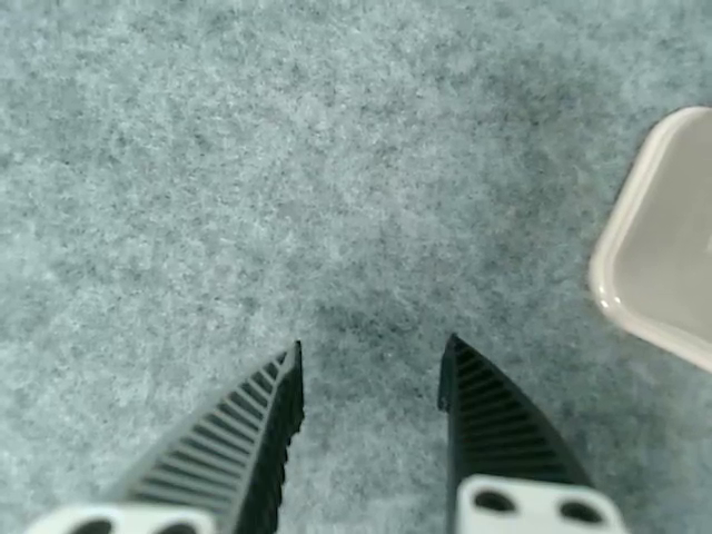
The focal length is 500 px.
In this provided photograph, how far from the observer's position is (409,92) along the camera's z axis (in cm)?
12.4

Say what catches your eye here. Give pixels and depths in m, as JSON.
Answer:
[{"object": "basket", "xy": [655, 256], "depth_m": 0.125}]

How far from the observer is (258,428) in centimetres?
9.1

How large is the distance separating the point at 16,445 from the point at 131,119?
3.15 inches

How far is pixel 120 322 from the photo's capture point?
11.9 centimetres

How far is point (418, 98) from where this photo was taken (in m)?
0.12

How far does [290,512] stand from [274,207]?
7.3 centimetres

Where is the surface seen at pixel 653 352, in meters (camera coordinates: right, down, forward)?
(0.077, 0.022, 0.128)

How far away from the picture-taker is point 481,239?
125mm

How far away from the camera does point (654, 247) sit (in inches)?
4.93

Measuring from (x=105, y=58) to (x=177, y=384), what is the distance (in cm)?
7.8

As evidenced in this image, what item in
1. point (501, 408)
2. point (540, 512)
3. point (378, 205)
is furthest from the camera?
point (378, 205)

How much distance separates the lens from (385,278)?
0.12m

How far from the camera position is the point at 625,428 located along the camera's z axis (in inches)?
5.04

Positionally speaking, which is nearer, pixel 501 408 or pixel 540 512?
pixel 540 512

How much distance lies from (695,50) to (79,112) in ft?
0.50

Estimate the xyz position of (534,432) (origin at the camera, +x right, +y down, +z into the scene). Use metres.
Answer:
(0.032, 0.029, 0.088)
